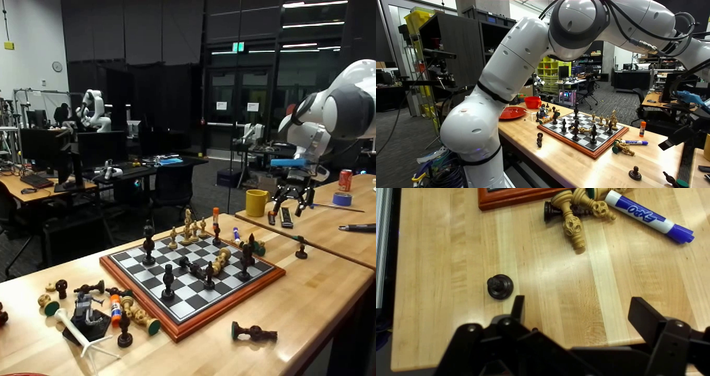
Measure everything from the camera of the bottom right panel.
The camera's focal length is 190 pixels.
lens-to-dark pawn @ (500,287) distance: 26 cm.
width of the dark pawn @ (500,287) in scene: 4 cm.
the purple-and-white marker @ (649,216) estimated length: 12 cm.
